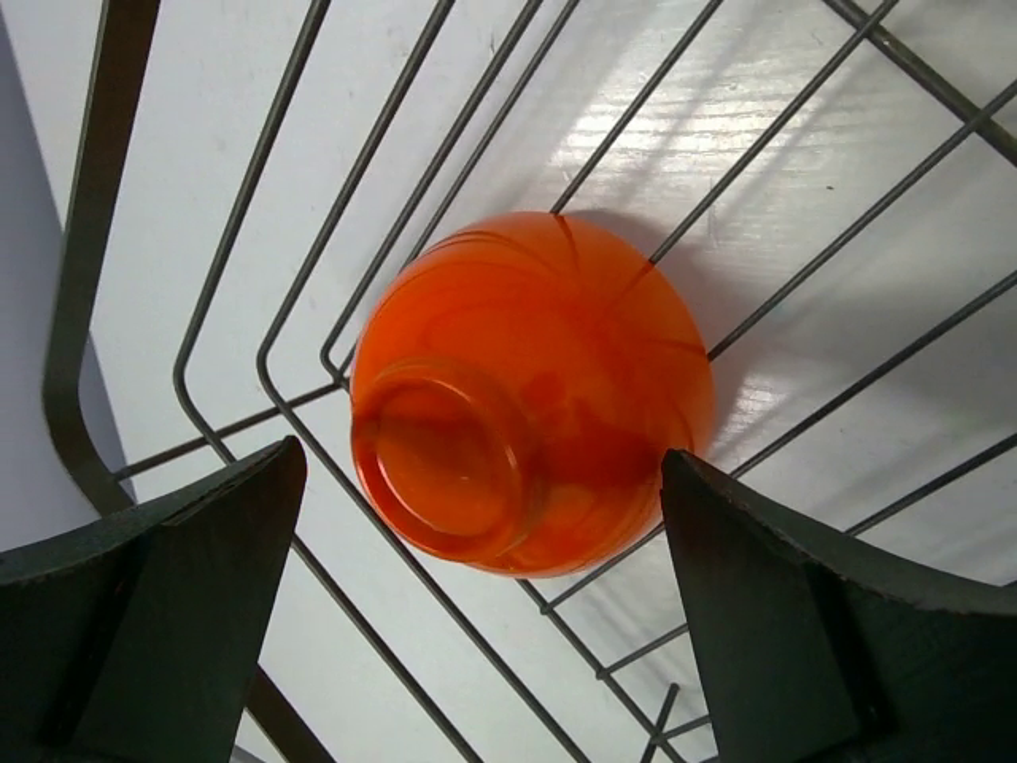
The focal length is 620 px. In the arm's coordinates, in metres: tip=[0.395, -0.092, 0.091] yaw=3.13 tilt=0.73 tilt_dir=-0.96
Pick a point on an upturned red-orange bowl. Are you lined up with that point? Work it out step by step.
Upturned red-orange bowl: pixel (525, 396)
Going straight down, the gripper lands at: (481, 459)
Gap right in the picture ≈ 0.012 m
Gap up in the picture ≈ 0.019 m
Picture right, in the arm's axes = (cos(yaw), sin(yaw)) = (cos(3.13), sin(3.13)) = (-1.000, 0.012)
Picture up, in the arm's axes = (-sin(yaw), cos(yaw)) = (-0.012, -1.000)
Move = gap right · picture right + gap up · picture up = 0.012 · (-1.000, 0.012) + 0.019 · (-0.012, -1.000) = (-0.012, -0.019) m
Target = tip + move = (0.395, -0.092) + (-0.012, -0.019) = (0.383, -0.111) m
Distance to move = √((-0.012)² + (-0.019)²) = 0.022 m
Lined up (within 0.02 m)? 0.022 ≥ 0.02, so no
